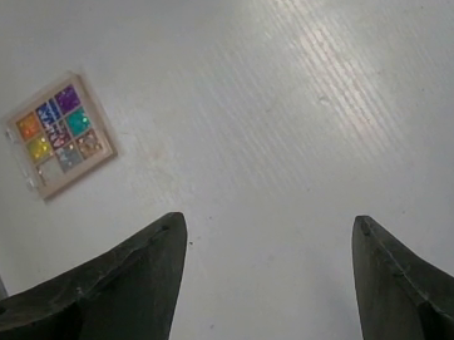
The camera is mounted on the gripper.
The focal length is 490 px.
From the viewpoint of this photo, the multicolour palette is thirty-seven centimetres away.
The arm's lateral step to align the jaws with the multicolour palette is seventeen centimetres to the left.
